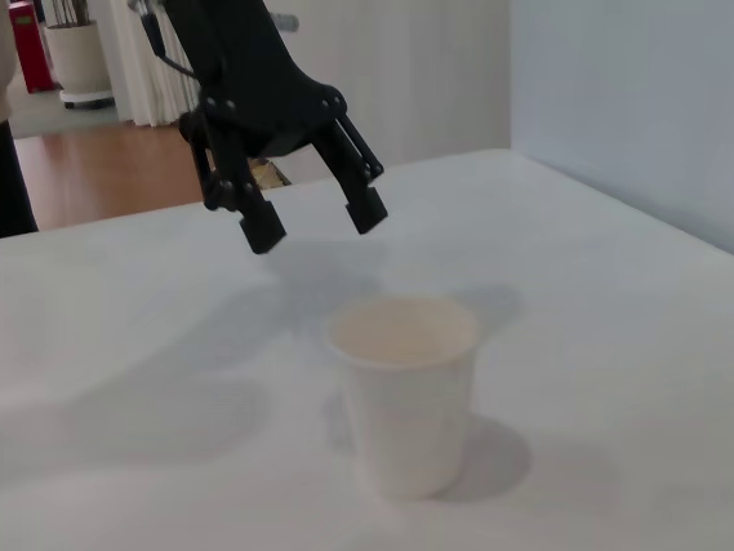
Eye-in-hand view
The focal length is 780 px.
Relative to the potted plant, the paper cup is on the right in the image.
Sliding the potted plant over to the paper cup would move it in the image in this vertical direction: down.
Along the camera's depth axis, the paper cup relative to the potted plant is closer.
